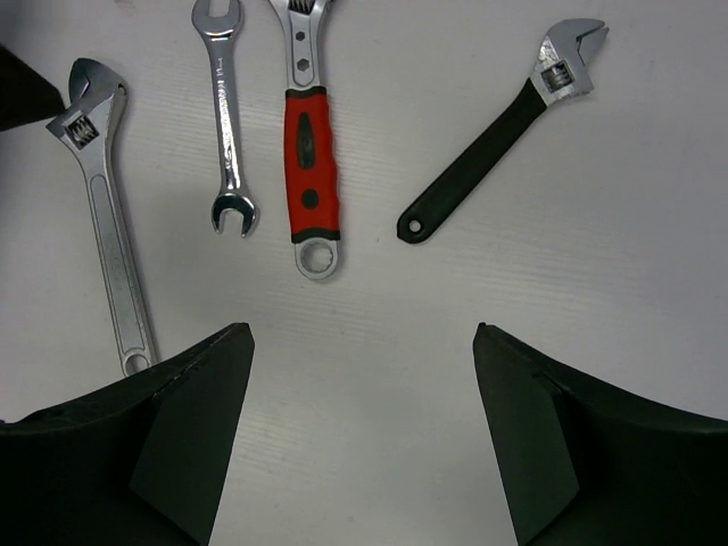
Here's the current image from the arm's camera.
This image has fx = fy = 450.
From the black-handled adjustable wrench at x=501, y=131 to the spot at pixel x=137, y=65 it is twenty-seven centimetres.
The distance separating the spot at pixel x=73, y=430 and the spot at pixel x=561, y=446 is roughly eight centimetres.
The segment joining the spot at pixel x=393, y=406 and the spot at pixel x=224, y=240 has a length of seventeen centimetres.
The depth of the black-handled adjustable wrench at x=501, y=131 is thirty centimetres.
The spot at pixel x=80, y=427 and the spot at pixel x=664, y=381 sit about thirty-three centimetres from each other.
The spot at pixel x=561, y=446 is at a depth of eight centimetres.
